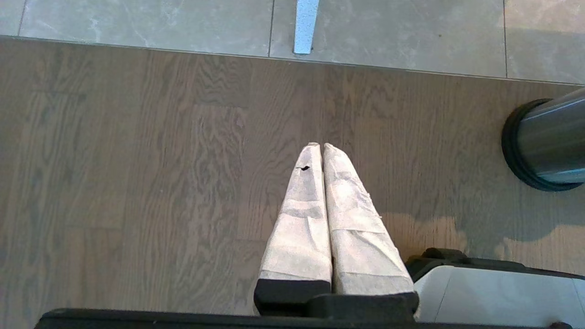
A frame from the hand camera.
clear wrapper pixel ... Clear wrapper not visible.
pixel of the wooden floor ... 137,160
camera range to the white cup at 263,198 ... Not in the image.
